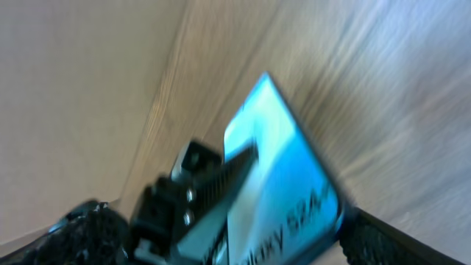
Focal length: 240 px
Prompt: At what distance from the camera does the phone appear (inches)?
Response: 4.1 inches

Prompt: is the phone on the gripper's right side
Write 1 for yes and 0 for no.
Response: 1

